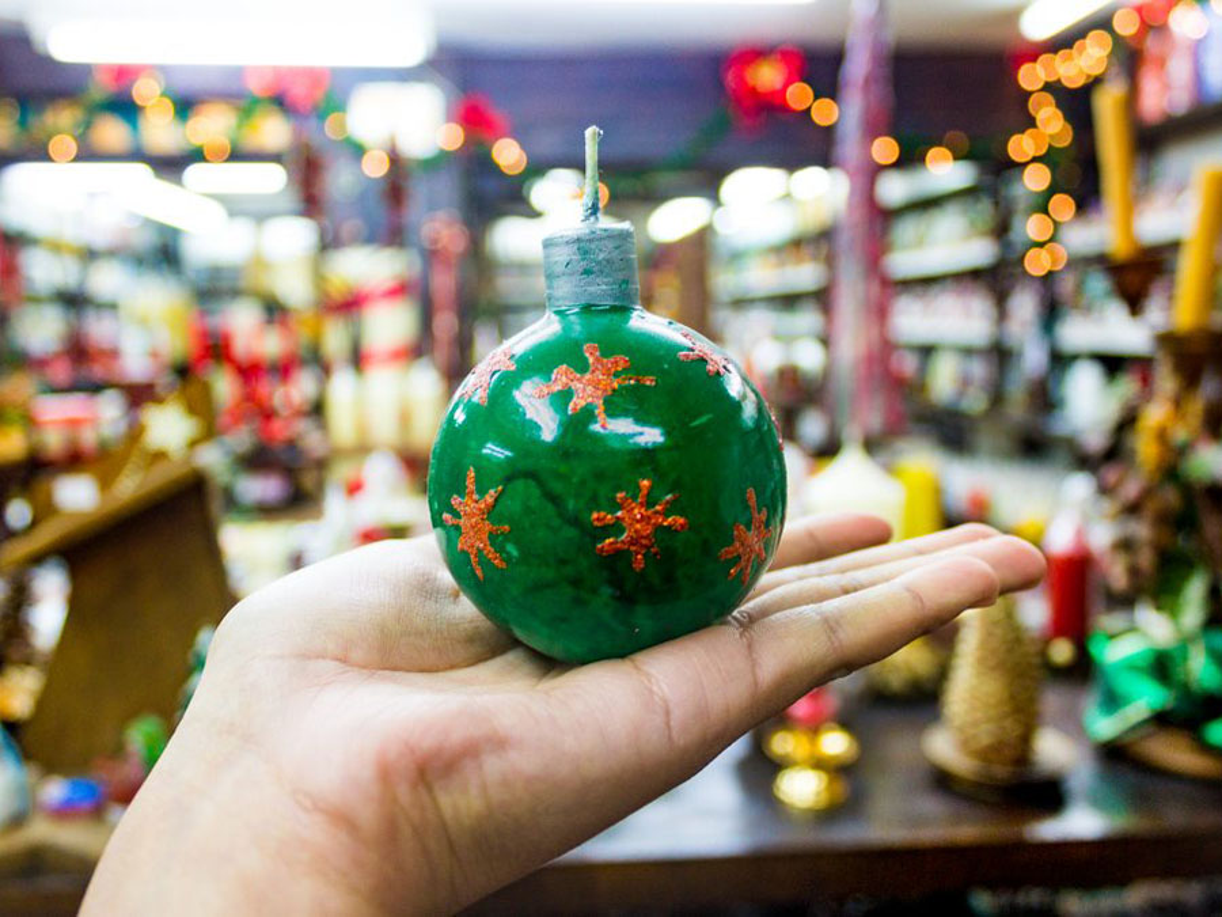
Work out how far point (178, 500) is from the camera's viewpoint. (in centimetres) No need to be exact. approximately 45 cm
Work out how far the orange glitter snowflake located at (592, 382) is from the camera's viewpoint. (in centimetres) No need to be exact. approximately 30 cm
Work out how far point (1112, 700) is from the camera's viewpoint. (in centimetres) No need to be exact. approximately 46 cm
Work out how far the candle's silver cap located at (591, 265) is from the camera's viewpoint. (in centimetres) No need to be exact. approximately 31 cm
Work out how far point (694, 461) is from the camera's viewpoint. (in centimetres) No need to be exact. approximately 29 cm
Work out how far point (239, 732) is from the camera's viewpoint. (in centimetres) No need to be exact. approximately 30 cm
